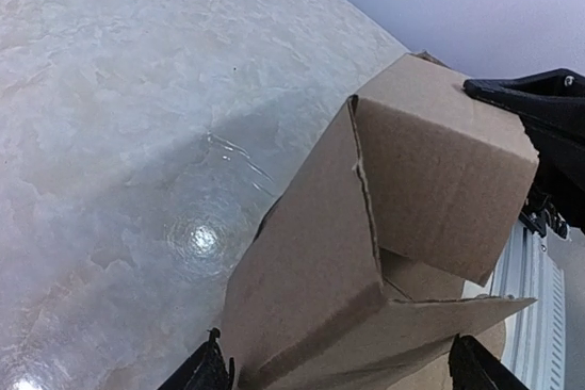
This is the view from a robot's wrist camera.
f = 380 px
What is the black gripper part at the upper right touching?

The smaller cardboard box

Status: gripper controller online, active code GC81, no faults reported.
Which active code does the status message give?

GC81

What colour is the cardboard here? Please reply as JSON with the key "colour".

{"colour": "brown"}

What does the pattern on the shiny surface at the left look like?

It has a mottled, marble-like pattern of pale, cloudy patches.

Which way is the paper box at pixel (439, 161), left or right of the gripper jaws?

Right.

